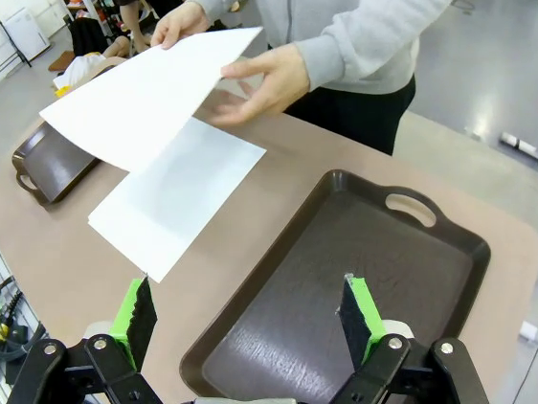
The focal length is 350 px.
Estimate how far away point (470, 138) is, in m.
1.578
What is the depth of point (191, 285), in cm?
50.0
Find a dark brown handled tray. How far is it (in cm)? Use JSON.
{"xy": [275, 344], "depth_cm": 42.2}
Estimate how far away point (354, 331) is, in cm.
11.1
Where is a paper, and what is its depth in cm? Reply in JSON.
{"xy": [151, 217], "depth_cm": 58.7}
